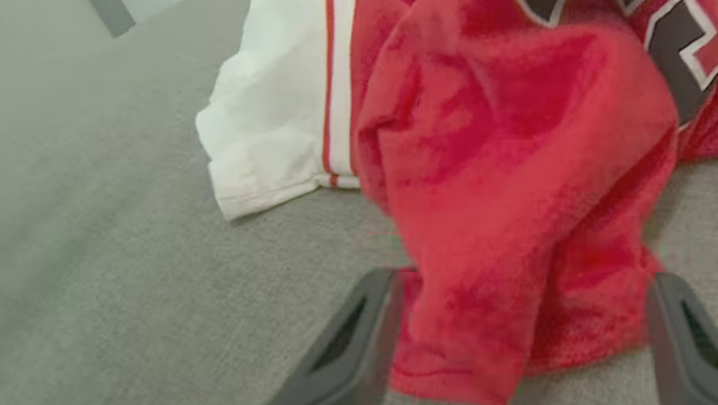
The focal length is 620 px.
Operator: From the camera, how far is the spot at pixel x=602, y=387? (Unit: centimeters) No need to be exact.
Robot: 15 cm.
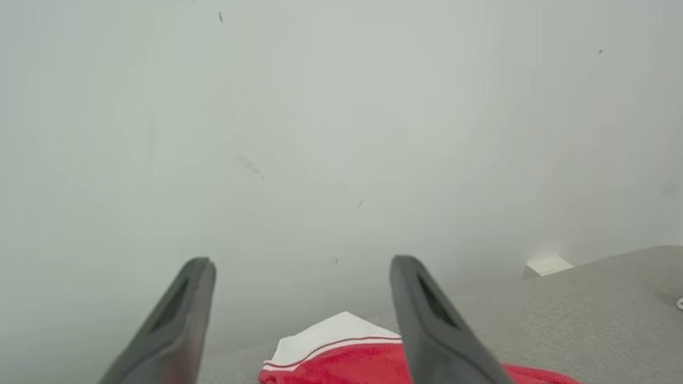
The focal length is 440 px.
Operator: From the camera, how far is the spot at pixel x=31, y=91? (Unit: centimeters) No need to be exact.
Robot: 38 cm.
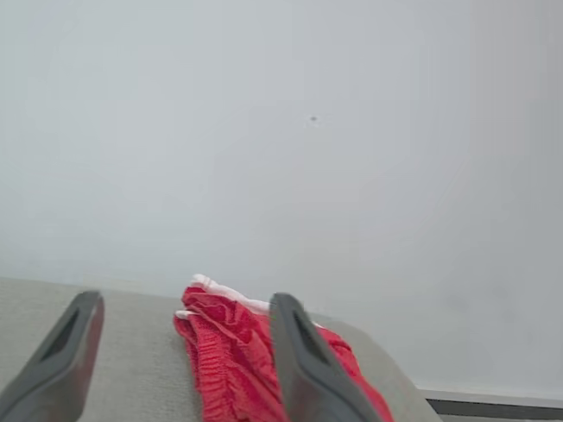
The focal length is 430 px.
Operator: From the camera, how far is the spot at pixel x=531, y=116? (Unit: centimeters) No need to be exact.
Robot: 74 cm.
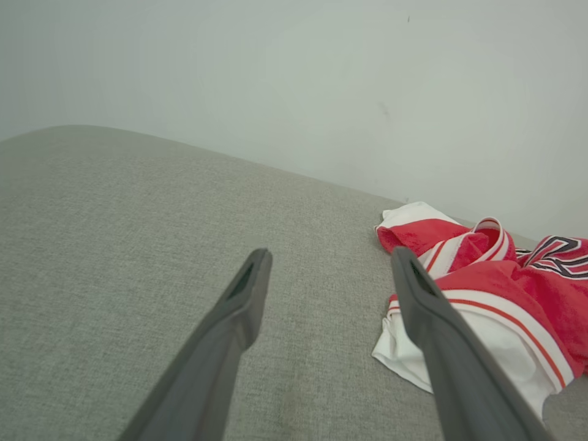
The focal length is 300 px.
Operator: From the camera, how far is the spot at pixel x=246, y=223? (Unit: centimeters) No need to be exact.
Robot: 27 cm.
